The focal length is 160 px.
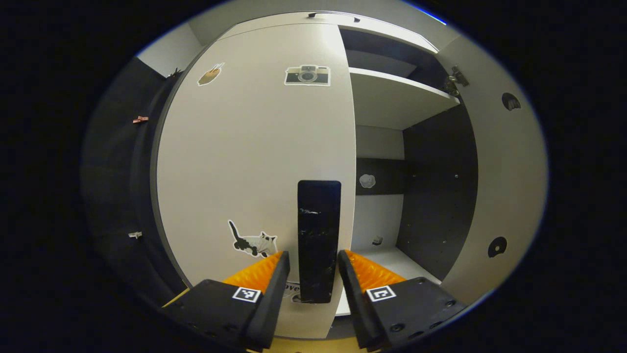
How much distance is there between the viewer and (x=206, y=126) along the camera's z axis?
0.455ft

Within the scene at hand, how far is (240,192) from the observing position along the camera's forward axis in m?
0.141

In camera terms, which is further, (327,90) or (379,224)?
(379,224)

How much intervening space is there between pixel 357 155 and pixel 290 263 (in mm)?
366

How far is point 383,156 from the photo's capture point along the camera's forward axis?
429mm

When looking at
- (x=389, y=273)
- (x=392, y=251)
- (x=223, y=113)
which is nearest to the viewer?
(x=389, y=273)

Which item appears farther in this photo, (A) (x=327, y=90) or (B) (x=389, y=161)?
(B) (x=389, y=161)

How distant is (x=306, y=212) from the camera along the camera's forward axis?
0.106 meters

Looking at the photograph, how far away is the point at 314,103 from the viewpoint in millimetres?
140

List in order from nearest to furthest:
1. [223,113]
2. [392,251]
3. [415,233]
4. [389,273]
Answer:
[389,273], [223,113], [415,233], [392,251]

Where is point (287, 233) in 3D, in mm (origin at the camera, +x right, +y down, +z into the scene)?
(-24, 61, 142)

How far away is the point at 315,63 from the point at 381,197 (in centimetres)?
42.3

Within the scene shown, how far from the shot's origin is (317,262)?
0.356 ft

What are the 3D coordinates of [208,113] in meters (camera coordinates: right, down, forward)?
(-0.121, -0.086, 0.138)

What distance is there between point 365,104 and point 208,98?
0.286 meters

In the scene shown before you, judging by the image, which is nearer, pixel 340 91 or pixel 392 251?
pixel 340 91

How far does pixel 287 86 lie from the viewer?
0.139 metres

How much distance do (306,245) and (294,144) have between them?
0.324ft

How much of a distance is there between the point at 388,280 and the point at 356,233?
392mm

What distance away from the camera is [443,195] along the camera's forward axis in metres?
0.254

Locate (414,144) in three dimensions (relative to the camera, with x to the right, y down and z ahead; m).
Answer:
(0.288, -0.107, 0.364)

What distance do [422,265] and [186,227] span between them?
1.672 feet

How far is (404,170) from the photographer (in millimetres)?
425
